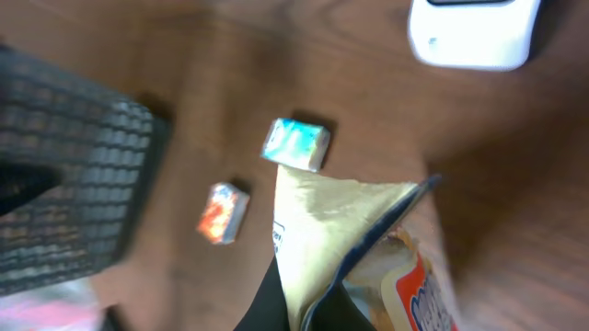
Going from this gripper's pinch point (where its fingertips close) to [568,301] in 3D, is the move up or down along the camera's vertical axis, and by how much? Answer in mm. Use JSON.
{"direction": "down", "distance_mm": 63}

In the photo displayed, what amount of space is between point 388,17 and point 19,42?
30.02 inches

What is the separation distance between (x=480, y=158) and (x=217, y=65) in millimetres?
431

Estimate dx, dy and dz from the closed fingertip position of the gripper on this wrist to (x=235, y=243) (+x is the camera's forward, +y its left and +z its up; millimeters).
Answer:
(333, 81, -79)

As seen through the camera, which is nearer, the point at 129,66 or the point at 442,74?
the point at 442,74

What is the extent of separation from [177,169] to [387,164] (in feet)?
1.30

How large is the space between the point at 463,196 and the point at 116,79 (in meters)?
0.84

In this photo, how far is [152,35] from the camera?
713 millimetres

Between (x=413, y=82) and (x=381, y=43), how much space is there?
6.4 cm

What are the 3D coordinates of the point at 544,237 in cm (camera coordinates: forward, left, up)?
(22.4, -19.2, -5.6)

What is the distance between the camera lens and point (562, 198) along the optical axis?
221 millimetres

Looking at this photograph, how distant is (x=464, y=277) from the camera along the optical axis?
0.25m

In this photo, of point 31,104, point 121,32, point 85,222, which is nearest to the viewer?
point 31,104

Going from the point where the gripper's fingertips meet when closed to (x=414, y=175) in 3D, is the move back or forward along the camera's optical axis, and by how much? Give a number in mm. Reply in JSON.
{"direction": "forward", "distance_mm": 195}

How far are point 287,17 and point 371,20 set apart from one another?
0.14 meters

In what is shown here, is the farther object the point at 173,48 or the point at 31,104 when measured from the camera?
the point at 173,48

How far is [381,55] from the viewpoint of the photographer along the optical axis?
331mm

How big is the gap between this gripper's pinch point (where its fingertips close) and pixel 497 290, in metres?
0.23

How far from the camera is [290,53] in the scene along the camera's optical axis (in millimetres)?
419

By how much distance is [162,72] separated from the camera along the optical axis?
64.9cm

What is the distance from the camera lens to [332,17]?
38.2cm

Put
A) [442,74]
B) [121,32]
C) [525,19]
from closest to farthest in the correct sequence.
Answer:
[525,19] → [442,74] → [121,32]

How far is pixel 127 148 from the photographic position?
52.9cm

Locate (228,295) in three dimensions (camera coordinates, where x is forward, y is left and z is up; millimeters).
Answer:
(420, 89, -186)

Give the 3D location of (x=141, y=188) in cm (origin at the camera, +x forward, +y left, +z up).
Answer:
(57.9, 29.3, -4.8)

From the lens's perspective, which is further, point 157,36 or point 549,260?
point 157,36

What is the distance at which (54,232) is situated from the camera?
48.5cm
